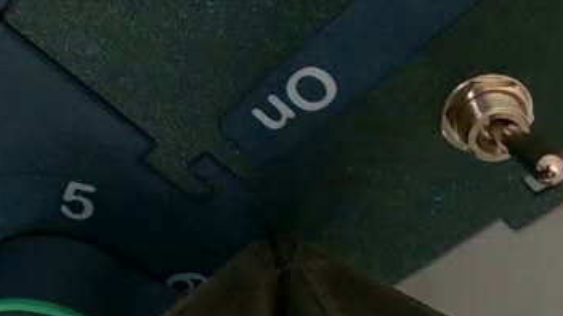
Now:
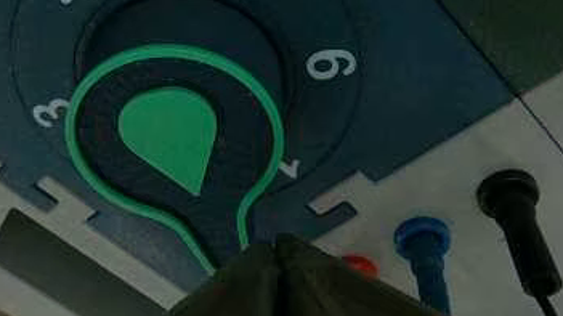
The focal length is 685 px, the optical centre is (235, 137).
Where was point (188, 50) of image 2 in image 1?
[34, 304]
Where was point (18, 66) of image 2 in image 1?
out of view
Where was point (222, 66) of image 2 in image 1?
out of view
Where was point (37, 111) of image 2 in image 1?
out of view
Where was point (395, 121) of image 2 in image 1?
out of view
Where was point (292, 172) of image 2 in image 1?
out of view
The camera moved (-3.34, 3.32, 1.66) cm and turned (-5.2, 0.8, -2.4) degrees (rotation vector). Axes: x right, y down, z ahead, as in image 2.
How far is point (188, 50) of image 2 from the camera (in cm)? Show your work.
In image 1: (34, 304)
Lens distortion: small
Corrected for the turn = (34, 304) rotated by (5.2, -0.8, 2.4) degrees = (22, 231)
Shift in y = 231 − 50 = 181 px
Pixels from centre = 231 − 137 = 94 px
Depth = (focal length × move down − pixels from centre × move ahead) ÷ shift = (685 × 3.32 − 94 × 1.66) ÷ 181 = (2274.2 − 156.04) ÷ 181 = 2118.16 ÷ 181 = 11.7 cm
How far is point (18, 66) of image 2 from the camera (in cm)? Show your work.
In image 1: out of view, so can't triangulate
Depth ≈ 14.3 cm
